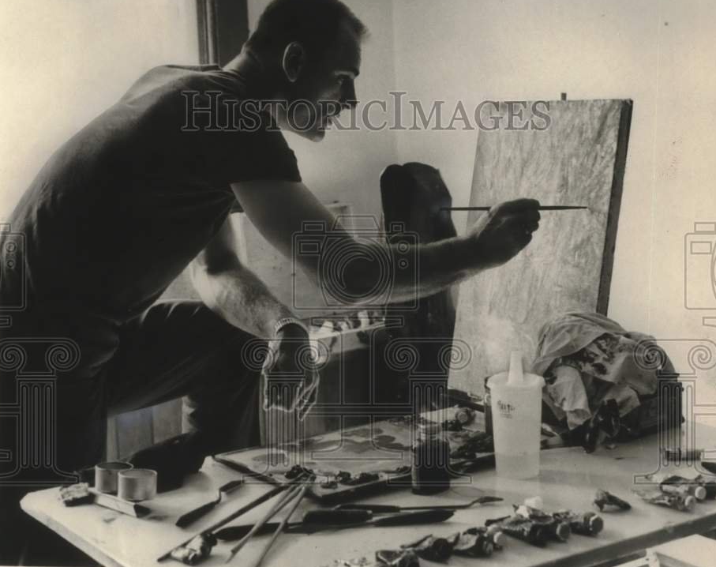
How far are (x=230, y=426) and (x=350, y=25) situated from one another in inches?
36.4

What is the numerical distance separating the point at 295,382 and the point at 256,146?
528 millimetres

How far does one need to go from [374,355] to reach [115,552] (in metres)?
0.67

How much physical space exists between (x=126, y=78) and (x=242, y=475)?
0.91 m

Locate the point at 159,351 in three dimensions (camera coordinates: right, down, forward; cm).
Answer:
(-44, 15, 185)

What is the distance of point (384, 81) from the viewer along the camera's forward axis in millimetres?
1817

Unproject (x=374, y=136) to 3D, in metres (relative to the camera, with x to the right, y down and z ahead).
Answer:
(0.04, -0.32, 1.82)

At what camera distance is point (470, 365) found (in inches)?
74.2

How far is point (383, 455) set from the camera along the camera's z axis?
1836 millimetres

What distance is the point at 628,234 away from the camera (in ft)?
5.98

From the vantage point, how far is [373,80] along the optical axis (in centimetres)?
182

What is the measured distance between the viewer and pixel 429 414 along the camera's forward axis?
6.14 ft

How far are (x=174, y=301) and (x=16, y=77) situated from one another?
24.5 inches

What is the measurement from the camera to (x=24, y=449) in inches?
73.7

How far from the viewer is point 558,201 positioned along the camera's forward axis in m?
1.83

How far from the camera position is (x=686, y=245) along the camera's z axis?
1.83 metres

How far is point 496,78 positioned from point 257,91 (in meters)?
0.52

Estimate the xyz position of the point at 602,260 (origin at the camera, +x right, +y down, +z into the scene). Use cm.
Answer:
(54, -5, 182)
